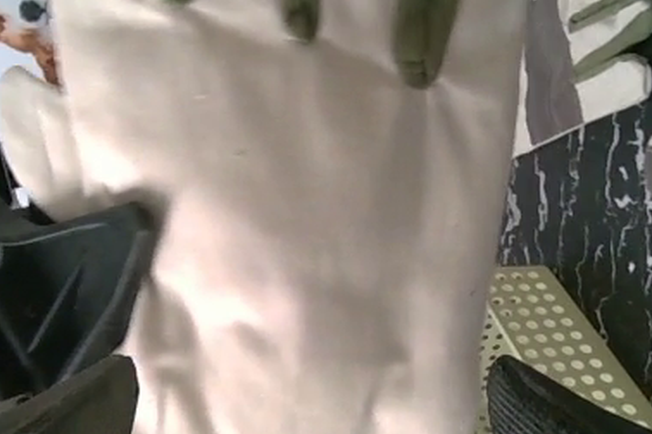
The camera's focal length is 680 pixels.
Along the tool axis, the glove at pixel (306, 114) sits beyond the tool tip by 3 in.
